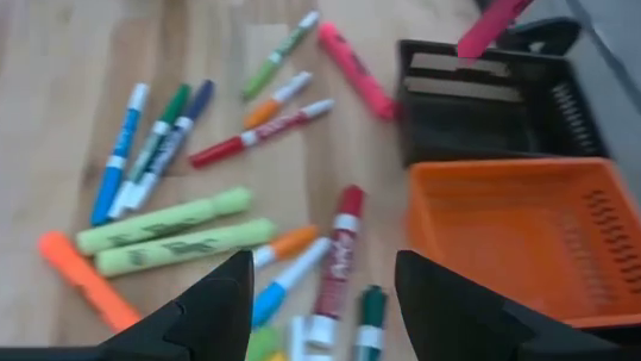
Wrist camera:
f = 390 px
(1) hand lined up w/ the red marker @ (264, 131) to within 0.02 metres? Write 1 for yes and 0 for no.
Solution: 0
